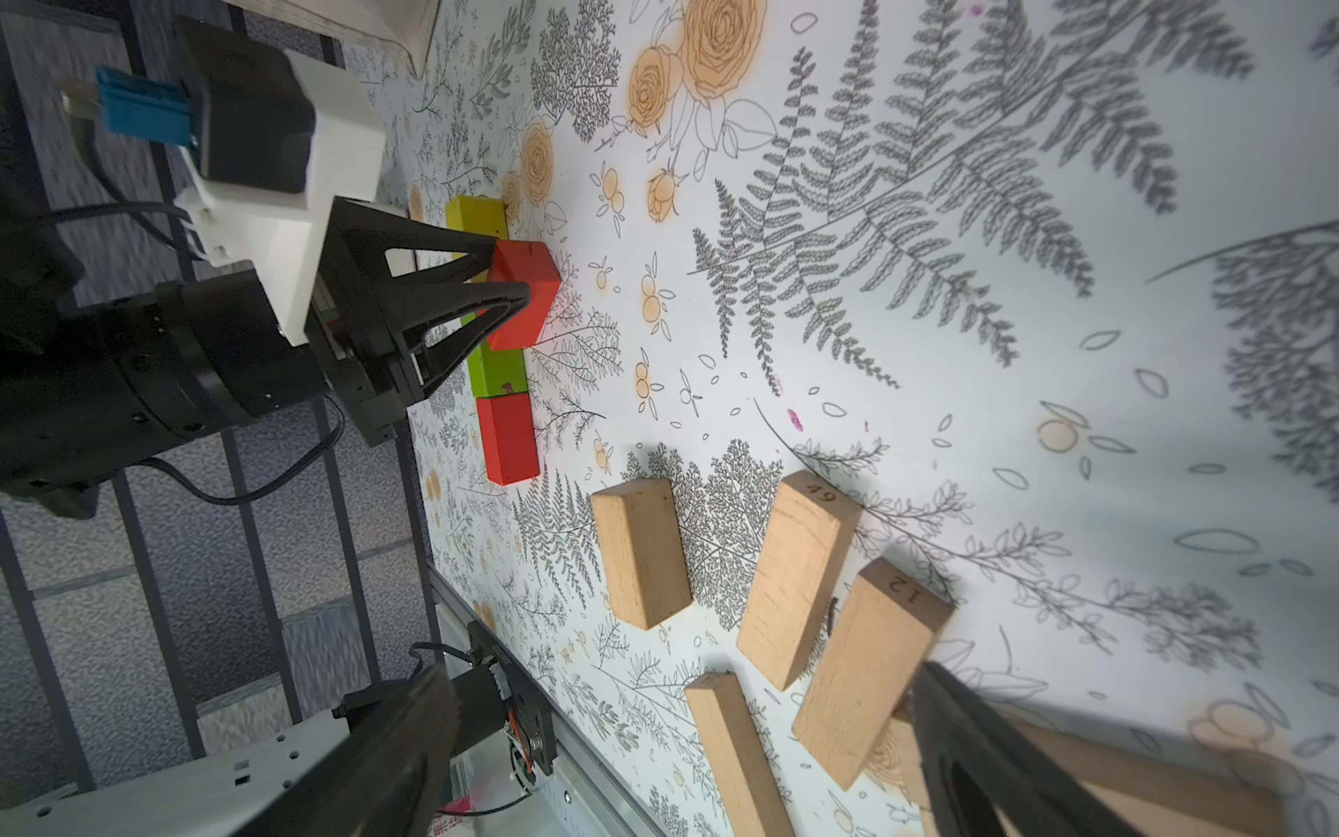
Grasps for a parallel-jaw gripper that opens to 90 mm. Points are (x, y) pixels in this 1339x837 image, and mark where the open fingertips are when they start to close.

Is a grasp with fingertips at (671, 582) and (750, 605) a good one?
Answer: No

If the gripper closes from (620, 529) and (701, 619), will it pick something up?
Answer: Yes

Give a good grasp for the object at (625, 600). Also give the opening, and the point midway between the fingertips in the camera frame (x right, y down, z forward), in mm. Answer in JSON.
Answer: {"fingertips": [[616, 467], [686, 633]], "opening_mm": 85, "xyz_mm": [-13, 59, 238]}

